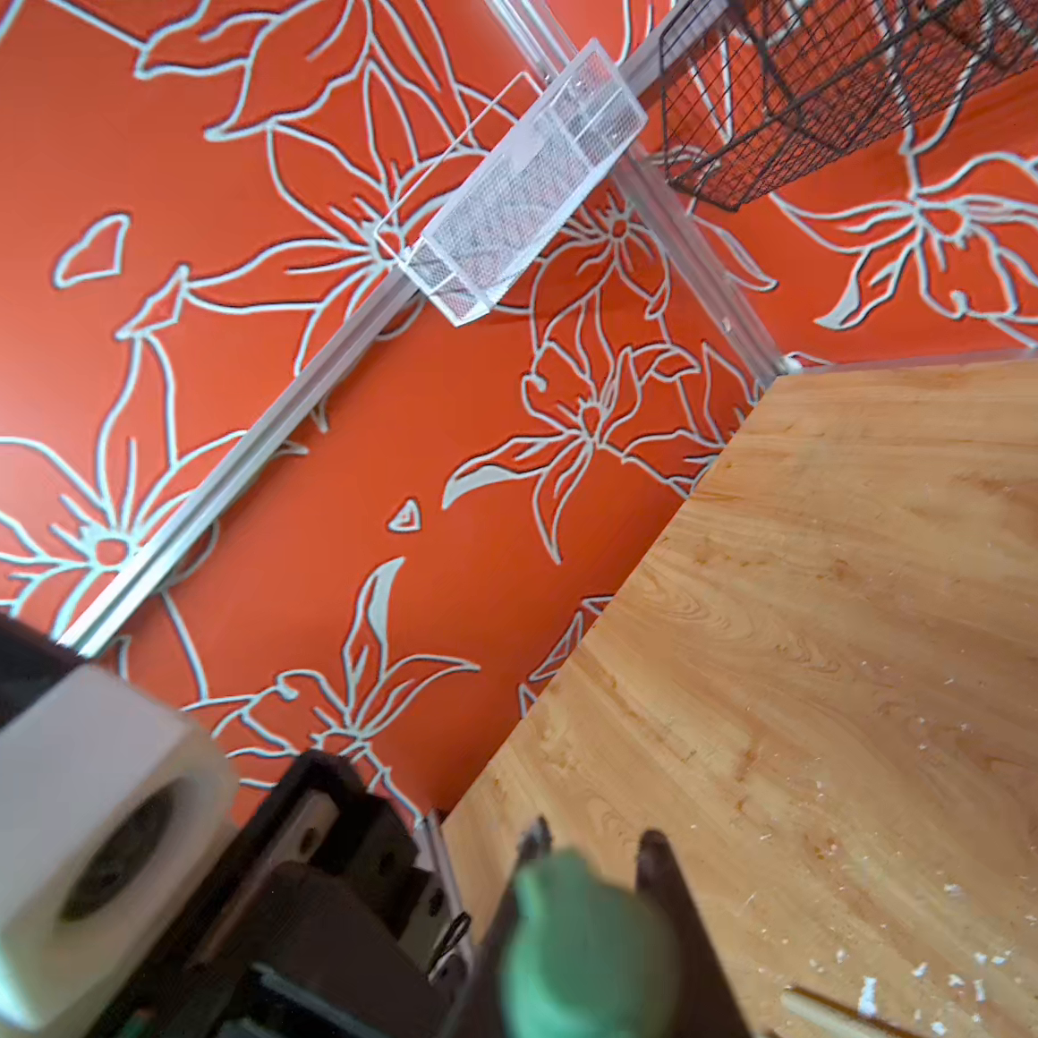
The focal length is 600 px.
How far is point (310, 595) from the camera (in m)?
0.68
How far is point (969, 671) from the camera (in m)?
0.41
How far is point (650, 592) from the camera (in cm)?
73.3
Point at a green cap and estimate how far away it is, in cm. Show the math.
Position in the image: (593, 964)
Edge pixels: (504, 961), (677, 961)
Apparent size = 677 - 504 = 173 px
True size ≈ 1.9 cm
Depth = focal length · true size / apparent size = 600 · 1.9 / 173 = 6.6 cm
